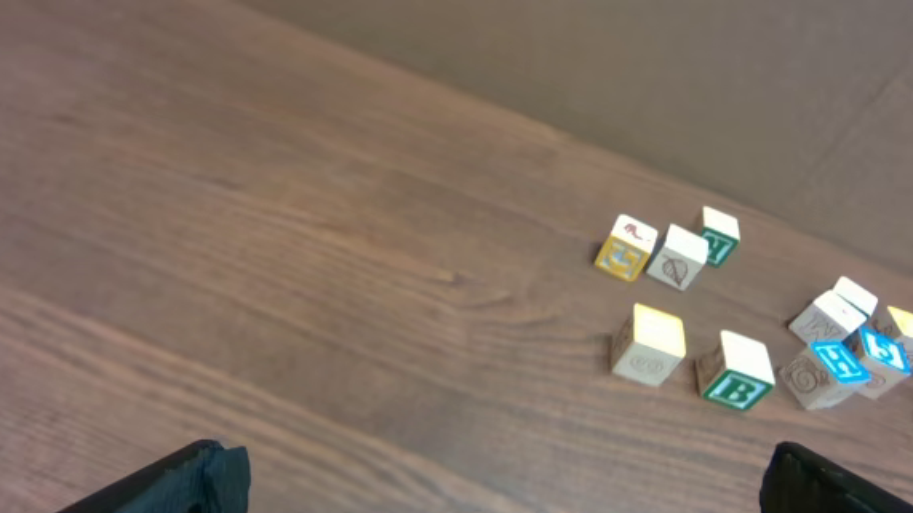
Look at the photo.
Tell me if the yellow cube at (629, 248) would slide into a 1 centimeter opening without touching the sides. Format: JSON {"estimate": false}
